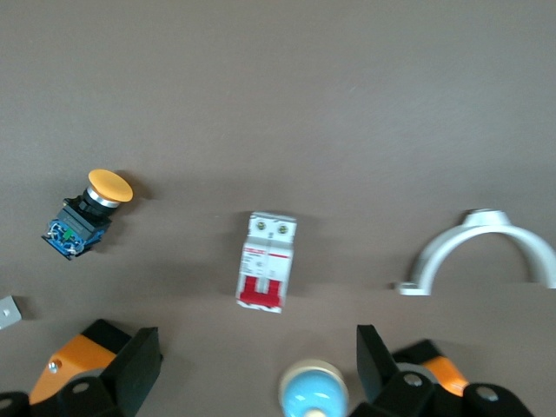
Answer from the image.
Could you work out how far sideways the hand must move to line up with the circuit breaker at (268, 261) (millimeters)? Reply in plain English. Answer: 3 mm to the right, approximately.
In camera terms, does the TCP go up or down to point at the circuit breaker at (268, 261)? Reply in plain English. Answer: The gripper should go up.
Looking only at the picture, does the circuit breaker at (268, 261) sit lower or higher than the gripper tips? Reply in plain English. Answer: In the picture, the circuit breaker at (268, 261) appears higher than the gripper tips.
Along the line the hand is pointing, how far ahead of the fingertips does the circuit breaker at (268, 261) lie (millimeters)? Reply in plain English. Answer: Estimated 88 mm.
